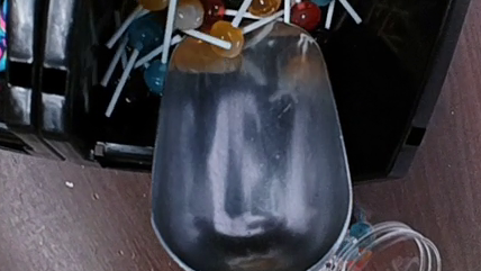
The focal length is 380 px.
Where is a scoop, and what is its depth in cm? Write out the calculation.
Position in the image: (253, 183)
Edge pixels: (155, 158), (345, 158)
Span in pixels = 345 - 155 = 190 px
True span ≈ 5.7 cm
Distance from the camera = focal length × true span / span in pixels = 380 × 5.7 / 190 = 11.4 cm
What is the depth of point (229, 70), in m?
0.138
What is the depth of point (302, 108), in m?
0.126
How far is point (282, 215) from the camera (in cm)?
10.6
